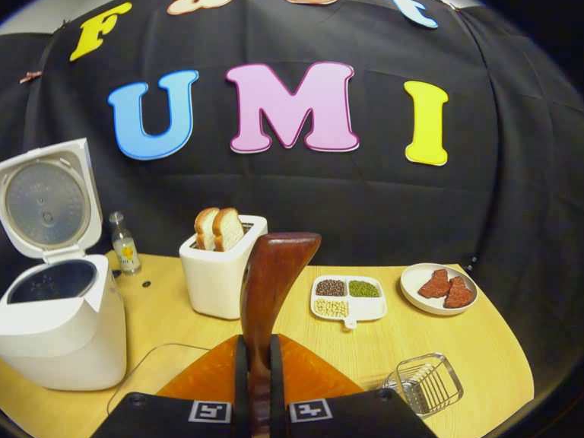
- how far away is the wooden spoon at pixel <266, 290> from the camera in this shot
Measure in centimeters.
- Depth: 10.2 cm.
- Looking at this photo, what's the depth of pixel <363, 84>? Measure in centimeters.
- Somewhere near 59.6 cm.
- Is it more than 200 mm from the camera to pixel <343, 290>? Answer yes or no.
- yes
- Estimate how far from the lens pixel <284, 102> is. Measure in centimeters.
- 61.7 cm or so.
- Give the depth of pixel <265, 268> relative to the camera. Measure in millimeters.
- I'd say 99 mm.
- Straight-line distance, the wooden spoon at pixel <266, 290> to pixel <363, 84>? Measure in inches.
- Around 28.6 in, point to point.
